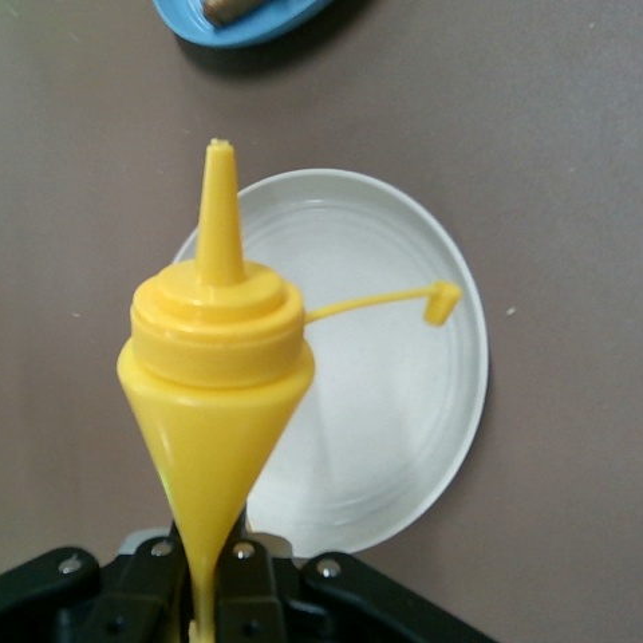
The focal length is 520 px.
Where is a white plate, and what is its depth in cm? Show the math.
Location: (375, 441)
Edges: (361, 175), (370, 546)
Size in the image = sqrt((370 - 361)^2 + (546 - 175)^2) = 371 px
True size ≈ 18.1 cm
Distance from the camera = focal length * true size / size in the image = 520 * 18.1 / 371 = 25.4 cm
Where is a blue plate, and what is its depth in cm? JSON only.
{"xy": [244, 34], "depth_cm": 33.8}
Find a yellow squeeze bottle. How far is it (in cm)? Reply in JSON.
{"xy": [215, 361], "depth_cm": 10.4}
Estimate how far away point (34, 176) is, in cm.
50.1
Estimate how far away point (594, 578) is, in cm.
20.2
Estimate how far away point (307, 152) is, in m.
0.317
